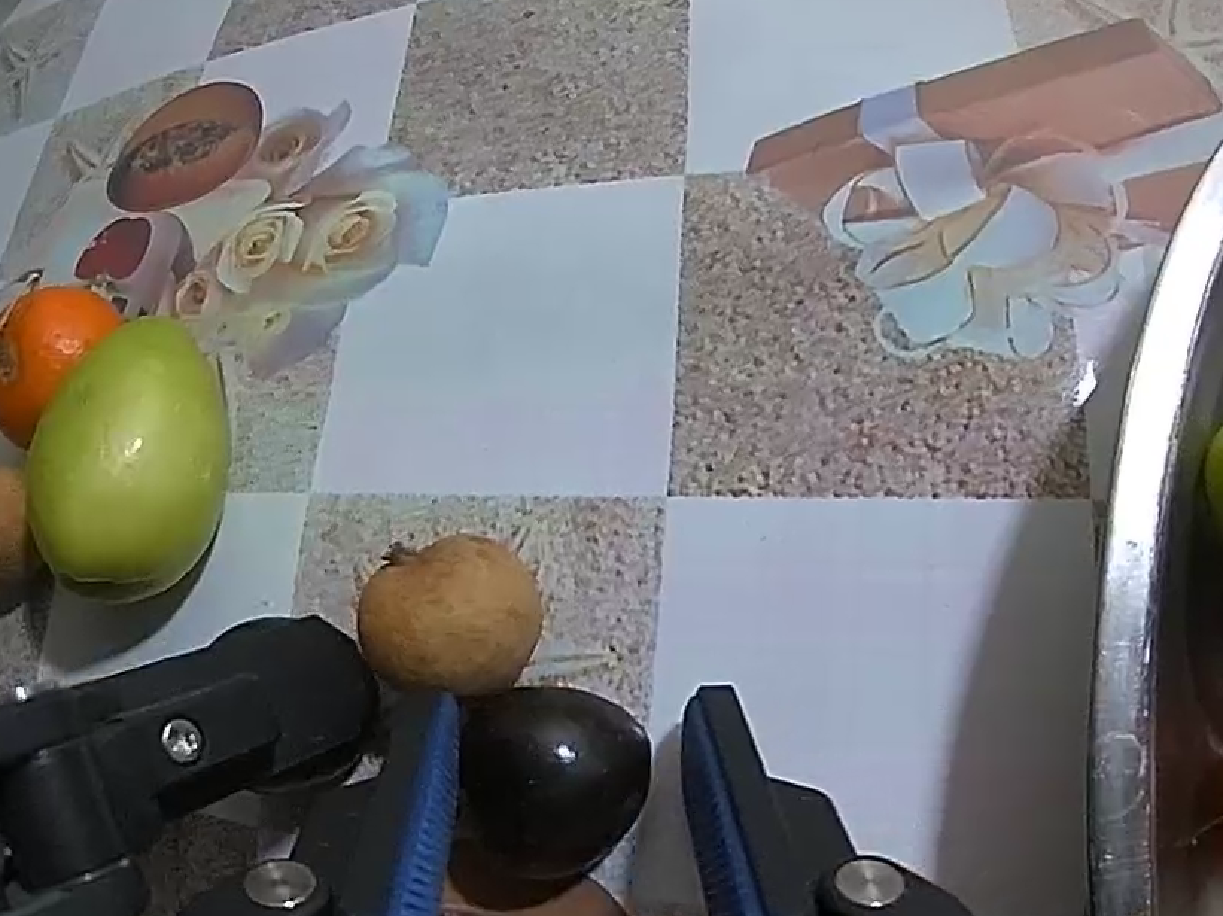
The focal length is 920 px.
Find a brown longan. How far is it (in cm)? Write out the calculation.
Position in the image: (450, 614)
Edge pixels: (355, 615), (545, 615)
Apparent span = 545 - 355 = 190 px
Real span ≈ 2.8 cm
Distance from the camera = focal length * real span / apparent span = 920 * 2.8 / 190 = 13.6 cm
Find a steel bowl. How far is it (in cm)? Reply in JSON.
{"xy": [1132, 499], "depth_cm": 9.1}
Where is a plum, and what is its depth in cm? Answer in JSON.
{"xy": [559, 775], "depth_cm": 11.8}
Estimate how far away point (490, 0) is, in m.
0.194
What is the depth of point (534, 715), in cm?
12.3
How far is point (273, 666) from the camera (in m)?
0.120
